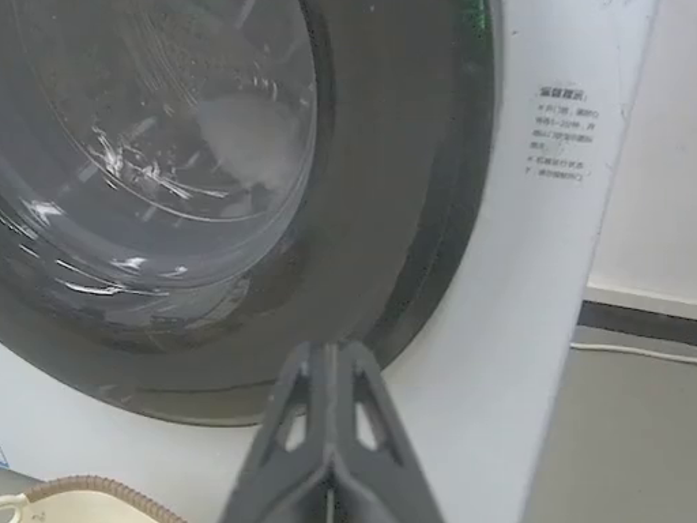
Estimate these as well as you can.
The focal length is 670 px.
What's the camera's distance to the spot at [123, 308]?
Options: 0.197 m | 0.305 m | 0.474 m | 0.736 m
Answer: 0.474 m
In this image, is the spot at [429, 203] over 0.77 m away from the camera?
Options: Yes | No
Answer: No
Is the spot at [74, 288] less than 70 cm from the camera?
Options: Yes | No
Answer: Yes
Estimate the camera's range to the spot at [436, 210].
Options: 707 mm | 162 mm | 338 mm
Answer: 338 mm
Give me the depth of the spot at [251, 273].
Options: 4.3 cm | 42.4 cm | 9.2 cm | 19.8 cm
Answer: 42.4 cm
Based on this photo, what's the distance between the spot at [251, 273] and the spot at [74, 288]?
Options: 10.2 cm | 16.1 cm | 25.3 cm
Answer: 16.1 cm
